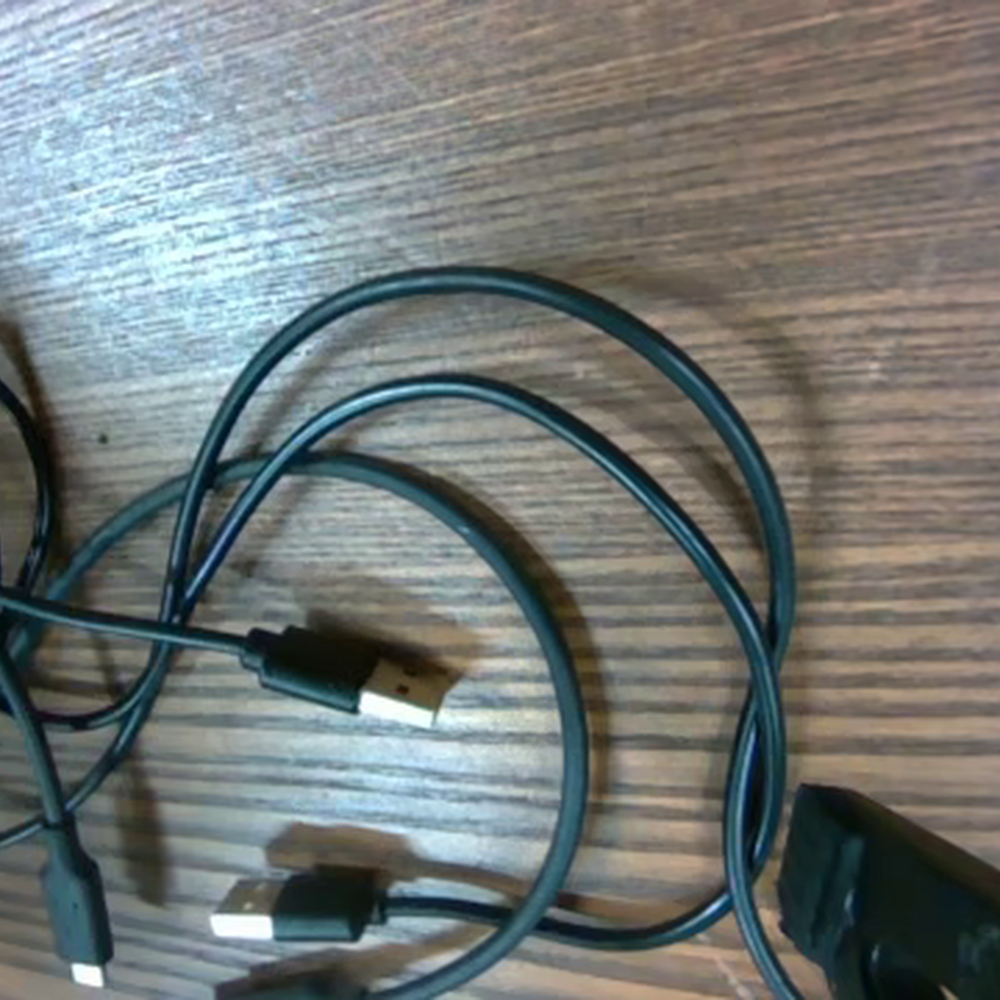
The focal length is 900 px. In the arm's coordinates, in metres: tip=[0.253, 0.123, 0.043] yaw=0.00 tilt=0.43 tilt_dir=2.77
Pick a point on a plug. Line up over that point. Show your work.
Plug: pixel (329, 670)
Spot straight below the gripper: (511, 630)
Gap right in the picture ≈ -0.028 m
Gap up in the picture ≈ -0.009 m
Picture right, in the arm's axes = (cos(yaw), sin(yaw)) = (cos(0.00), sin(0.00)) = (1.000, 0.000)
Picture up, in the arm's axes = (-sin(yaw), cos(yaw)) = (0.000, 1.000)
Move = gap right × picture right + gap up × picture up = -0.028 × (1.000, 0.000) + (-0.009) × (0.000, 1.000) = (-0.028, -0.009) m
New position = tip + move = (0.253, 0.123) + (-0.028, -0.009) = (0.225, 0.114) m
Distance to move = √((-0.028)² + (-0.009)²) = 0.029 m
Lined up to begin with (within 0.02 m)? 0.029 ≥ 0.02, so no
